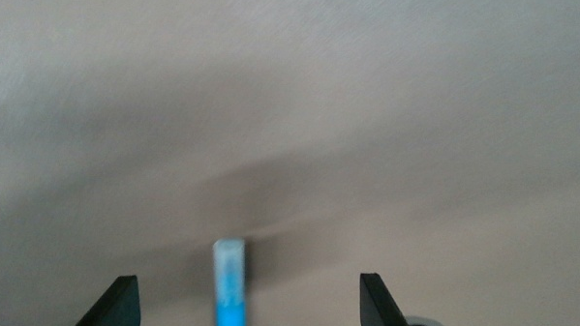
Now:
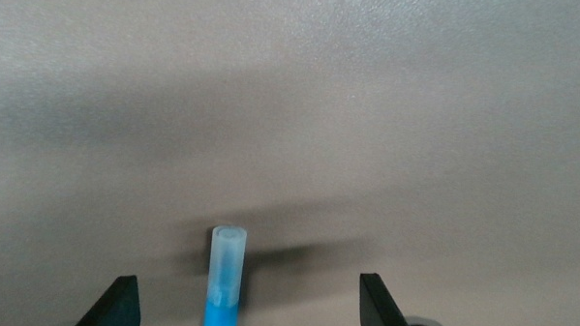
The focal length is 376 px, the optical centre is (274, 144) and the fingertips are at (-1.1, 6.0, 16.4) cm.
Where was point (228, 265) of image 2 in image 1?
[232, 273]
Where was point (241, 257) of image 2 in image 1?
[241, 264]
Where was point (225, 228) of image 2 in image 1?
[225, 240]
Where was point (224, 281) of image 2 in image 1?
[230, 286]
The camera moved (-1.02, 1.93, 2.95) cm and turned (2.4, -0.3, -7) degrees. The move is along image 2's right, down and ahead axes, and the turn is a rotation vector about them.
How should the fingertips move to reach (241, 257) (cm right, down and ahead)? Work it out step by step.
Match in image 1: (241, 264)
Lens distortion: small
Corrected for the turn = (241, 264) rotated by (-2.4, 0.3, 7) degrees = (227, 277)
Parallax in y = 277 − 257 = 20 px
Pixels from centre = 277 − 144 = 133 px
Depth = (focal length × move down − pixels from centre × move ahead) / parallax = (376 × 1.93 − 133 × 2.95) / 20 = (725.68 − 392.35) / 20 = 333.33 / 20 = 16.7 cm
Right of the camera = (x − centre x) × depth / focal length = (241 − 274) × 16.7 / 376 = -1.5 cm
Down from the camera = (y − centre y) × depth / focal length = (257 − 144) × 16.7 / 376 = 5.0 cm
Offset = (right, down, depth) − fingertips = (-1.5, 5.0, 16.7) − (-1.1, 6.0, 16.4) = (-0.4, -1.0, 0.3) cm
Would the fingertips close on that exact spot? yes
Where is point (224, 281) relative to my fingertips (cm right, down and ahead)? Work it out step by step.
Match in image 1: (230, 286)
Lens distortion: small
Corrected for the turn = (230, 286) rotated by (-2.4, 0.3, 7) degrees = (213, 298)
Parallax in y = 298 − 281 = 17 px
Pixels from centre = 298 − 144 = 154 px
Depth = (focal length × move down − pixels from centre × move ahead) / parallax = (376 × 1.93 − 154 × 2.95) / 17 = (725.68 − 454.3) / 17 = 271.38 / 17 = 16.0 cm
Right of the camera = (x − centre x) × depth / focal length = (224 − 274) × 16.0 / 376 = -2.1 cm
Down from the camera = (y − centre y) × depth / focal length = (281 − 144) × 16.0 / 376 = 5.8 cm
Offset = (right, down, depth) − fingertips = (-2.1, 5.8, 16.0) − (-1.1, 6.0, 16.4) = (-1.0, -0.2, -0.4) cm
Would the fingertips close on that exact spot? yes
